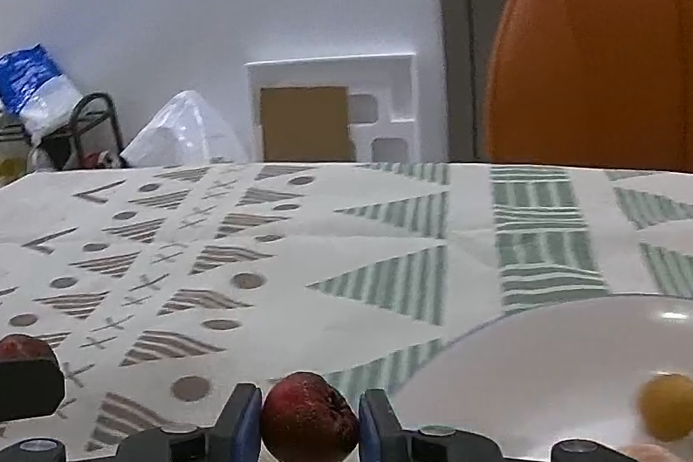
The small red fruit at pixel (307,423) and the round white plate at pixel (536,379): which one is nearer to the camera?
The small red fruit.

